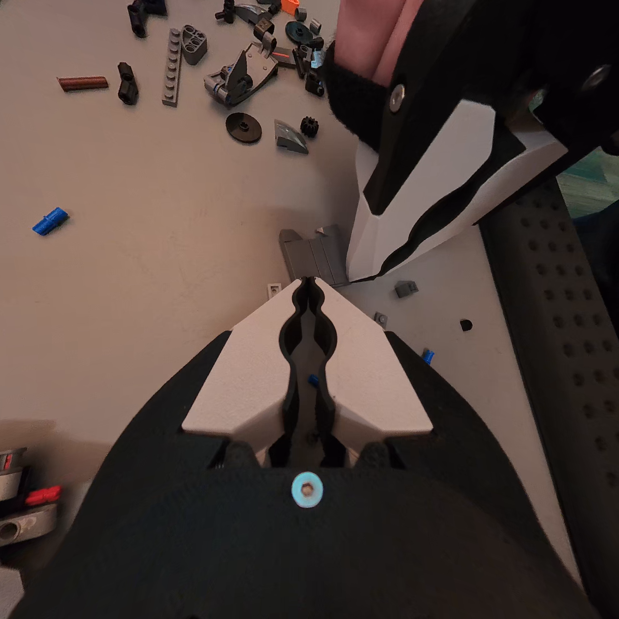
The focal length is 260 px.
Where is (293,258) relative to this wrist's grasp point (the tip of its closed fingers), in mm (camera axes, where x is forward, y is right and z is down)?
(14, -10, -17)

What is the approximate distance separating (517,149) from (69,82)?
0.23m

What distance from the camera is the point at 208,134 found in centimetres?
17.1

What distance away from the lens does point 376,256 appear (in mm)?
124

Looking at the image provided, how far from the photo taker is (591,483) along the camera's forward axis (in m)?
0.17

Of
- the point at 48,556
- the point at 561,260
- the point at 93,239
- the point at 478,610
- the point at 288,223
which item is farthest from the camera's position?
the point at 561,260

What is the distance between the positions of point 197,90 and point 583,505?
379mm

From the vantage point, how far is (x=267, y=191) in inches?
6.85

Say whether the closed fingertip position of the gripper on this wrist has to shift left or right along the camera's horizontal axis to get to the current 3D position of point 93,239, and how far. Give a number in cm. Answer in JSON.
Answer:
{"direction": "left", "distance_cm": 11.2}

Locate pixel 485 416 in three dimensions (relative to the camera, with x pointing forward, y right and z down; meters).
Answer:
(0.181, 0.122, 0.074)

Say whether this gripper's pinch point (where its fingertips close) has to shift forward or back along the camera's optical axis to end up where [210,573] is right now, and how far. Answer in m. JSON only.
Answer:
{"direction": "back", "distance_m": 0.112}

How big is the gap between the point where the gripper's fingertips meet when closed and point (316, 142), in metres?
0.12

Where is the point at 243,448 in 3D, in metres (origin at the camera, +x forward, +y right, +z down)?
(0.058, -0.015, 0.031)

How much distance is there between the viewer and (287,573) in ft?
0.13

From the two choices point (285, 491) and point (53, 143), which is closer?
point (285, 491)

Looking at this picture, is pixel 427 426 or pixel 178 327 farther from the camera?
pixel 178 327

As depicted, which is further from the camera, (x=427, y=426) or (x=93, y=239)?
(x=93, y=239)

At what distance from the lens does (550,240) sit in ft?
0.73

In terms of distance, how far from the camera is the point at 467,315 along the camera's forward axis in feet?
0.66

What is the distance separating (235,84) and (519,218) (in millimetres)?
241

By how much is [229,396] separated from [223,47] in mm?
254

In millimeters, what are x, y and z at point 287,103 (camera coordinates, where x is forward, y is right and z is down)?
(199, -17, -158)

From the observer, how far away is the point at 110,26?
0.554 feet

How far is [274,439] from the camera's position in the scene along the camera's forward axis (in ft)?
0.24

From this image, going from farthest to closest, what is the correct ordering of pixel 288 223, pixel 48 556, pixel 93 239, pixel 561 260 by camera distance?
pixel 561 260 > pixel 288 223 > pixel 93 239 > pixel 48 556

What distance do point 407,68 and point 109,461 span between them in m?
0.12
